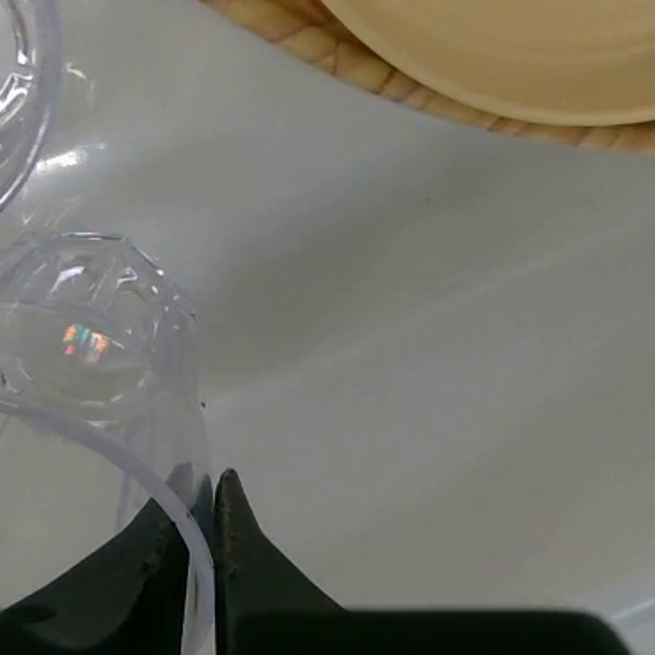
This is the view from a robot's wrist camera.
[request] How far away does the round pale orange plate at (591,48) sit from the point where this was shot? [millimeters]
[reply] 180 mm
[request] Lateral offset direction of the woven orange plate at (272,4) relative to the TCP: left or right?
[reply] Right
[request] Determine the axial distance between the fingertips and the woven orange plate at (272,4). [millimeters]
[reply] 100 mm
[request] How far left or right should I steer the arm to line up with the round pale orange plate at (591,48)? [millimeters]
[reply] Right 99 mm
